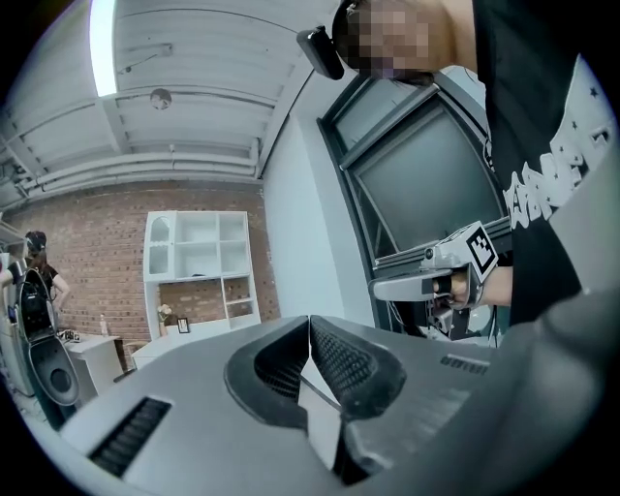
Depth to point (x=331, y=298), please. 84 centimeters
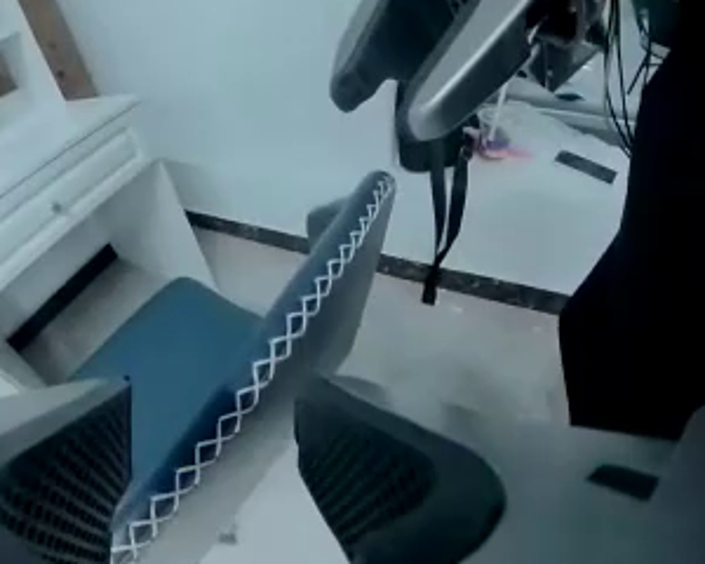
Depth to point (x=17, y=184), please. 41 centimeters
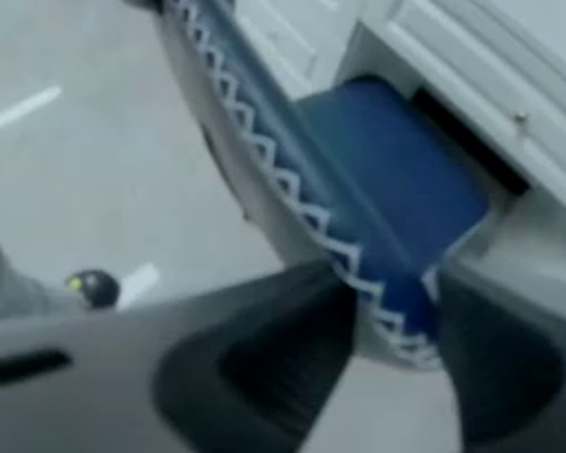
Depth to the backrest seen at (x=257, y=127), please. 10 centimeters
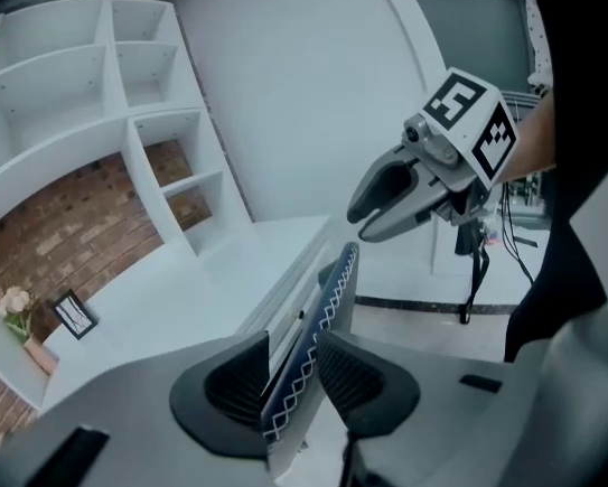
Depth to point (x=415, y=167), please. 15 centimeters
